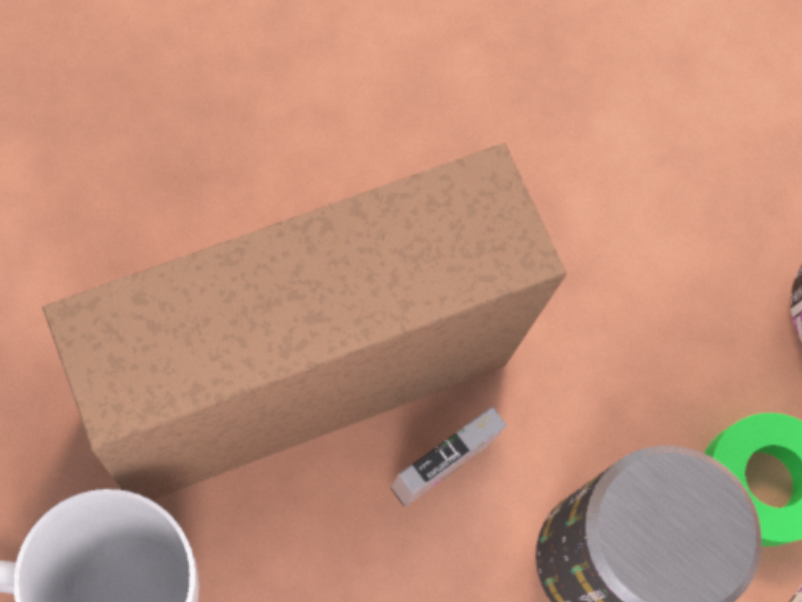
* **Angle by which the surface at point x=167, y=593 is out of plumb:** 90 deg
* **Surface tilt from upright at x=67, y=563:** 7 deg
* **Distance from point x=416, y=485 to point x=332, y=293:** 12 cm
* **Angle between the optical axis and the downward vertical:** 20 deg
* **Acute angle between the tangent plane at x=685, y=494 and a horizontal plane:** 0 deg
